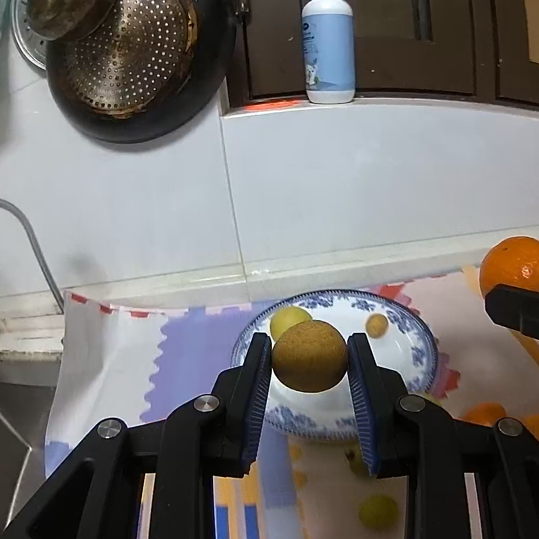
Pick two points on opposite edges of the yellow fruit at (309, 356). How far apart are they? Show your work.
Physical size ≈ 2.5 cm
Edges: (309, 320), (309, 392)
Size in the image = 392 - 320 = 72 px
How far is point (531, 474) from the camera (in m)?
0.048
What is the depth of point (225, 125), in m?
0.336
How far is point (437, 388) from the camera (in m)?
0.293
